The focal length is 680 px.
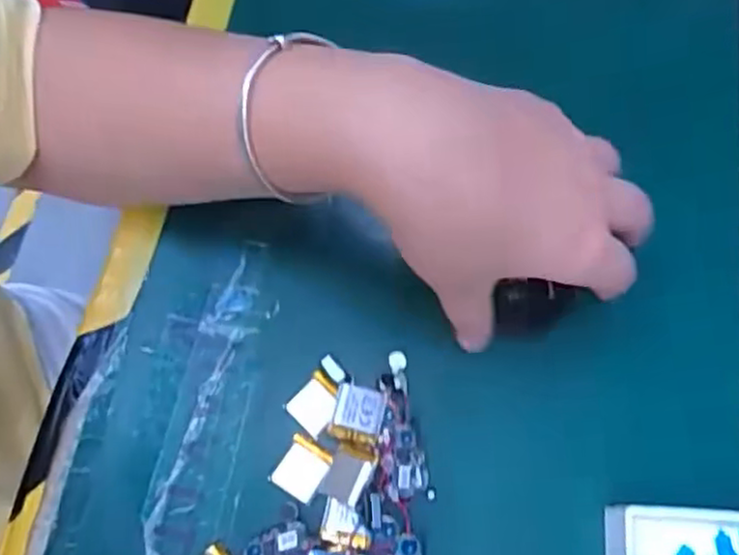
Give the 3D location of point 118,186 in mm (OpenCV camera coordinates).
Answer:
(-107, -39, 295)

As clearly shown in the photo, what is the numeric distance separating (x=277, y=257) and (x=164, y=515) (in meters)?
0.122

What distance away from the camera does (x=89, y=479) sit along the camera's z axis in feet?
0.947

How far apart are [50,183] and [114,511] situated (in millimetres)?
147

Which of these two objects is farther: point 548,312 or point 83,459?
point 548,312

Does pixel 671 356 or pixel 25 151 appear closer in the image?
pixel 25 151

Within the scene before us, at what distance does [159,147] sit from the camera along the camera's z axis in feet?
0.897

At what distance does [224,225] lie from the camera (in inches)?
12.98

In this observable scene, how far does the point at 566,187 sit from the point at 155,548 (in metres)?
0.216

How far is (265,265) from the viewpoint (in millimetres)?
325

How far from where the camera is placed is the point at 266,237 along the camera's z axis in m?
0.328

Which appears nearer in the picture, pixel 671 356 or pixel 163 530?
pixel 163 530

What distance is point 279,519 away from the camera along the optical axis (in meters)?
0.284

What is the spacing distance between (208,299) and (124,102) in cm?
9.3

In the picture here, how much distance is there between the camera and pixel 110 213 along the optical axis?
1167 mm

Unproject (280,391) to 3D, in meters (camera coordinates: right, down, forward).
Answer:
(-0.039, 0.050, 0.302)

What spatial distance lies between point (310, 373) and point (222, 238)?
78 millimetres

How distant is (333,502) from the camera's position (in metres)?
0.284

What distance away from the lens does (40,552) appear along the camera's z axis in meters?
0.280

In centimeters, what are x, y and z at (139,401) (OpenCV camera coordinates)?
(-10.0, 5.4, 30.1)
